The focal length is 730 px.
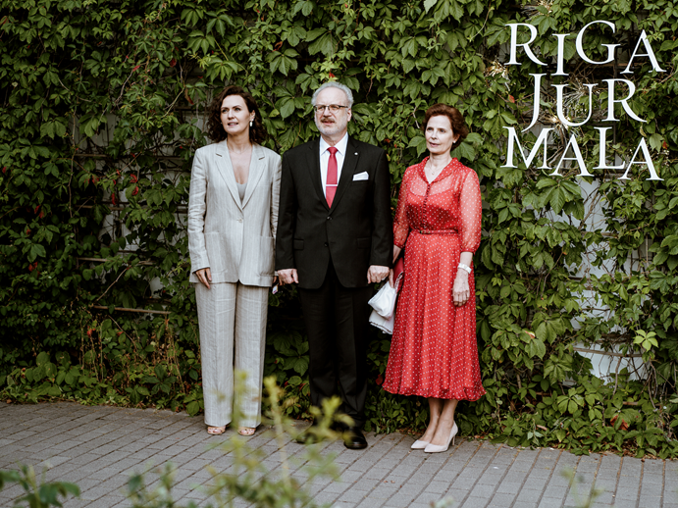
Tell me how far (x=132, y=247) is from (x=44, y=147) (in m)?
0.99

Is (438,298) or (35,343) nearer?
(438,298)

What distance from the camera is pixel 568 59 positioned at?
445cm

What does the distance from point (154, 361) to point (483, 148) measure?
2.84m

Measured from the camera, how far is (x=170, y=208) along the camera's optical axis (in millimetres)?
5296

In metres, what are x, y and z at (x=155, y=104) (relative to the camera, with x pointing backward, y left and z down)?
(-5.06, 1.26, -1.03)

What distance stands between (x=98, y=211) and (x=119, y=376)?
50.0 inches

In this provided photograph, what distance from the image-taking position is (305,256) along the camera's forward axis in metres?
4.45

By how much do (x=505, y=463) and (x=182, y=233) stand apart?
2.90 m

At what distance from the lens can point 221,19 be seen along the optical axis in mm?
4967

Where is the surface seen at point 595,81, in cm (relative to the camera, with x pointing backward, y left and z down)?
(-456, -161, -108)

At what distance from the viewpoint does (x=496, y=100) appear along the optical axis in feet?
15.0

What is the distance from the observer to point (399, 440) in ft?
14.9

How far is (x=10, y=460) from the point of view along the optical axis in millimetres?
4173

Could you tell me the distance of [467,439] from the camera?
455 centimetres

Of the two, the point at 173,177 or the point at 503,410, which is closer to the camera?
the point at 503,410

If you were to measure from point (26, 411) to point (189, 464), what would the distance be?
1.66 meters

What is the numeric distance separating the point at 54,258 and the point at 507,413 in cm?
353

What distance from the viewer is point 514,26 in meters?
4.45

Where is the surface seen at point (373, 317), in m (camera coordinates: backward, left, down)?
(-4.51, -0.21, 0.39)
